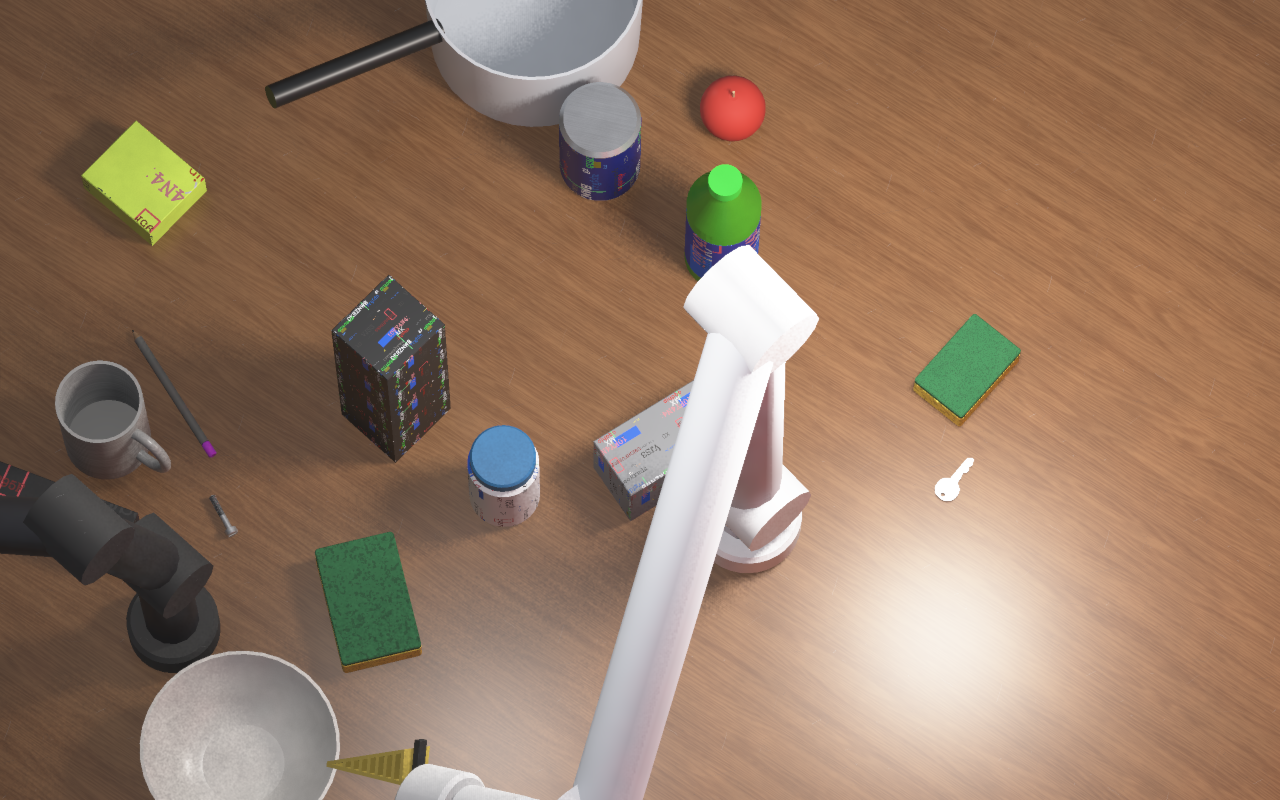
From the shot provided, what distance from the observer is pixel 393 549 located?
5021mm

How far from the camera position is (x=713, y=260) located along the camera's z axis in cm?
507.3

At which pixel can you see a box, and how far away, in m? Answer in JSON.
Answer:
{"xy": [392, 368], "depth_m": 4.881}

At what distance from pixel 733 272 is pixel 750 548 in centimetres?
50.3

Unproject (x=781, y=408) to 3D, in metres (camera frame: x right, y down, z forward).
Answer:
(0.118, 0.007, 4.732)

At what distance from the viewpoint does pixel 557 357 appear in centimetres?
511.4

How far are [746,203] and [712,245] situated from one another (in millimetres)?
56

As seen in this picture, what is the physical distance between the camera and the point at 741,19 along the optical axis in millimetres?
5230

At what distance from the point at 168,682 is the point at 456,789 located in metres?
0.425

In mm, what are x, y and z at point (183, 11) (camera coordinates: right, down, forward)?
(-421, -358, 5229)

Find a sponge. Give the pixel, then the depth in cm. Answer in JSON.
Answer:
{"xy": [368, 602], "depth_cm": 500.4}

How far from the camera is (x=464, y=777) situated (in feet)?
15.180

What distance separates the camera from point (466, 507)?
5.065 meters

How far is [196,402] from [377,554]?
0.747 ft

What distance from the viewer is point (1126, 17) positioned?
17.170 feet

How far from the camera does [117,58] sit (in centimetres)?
521.2
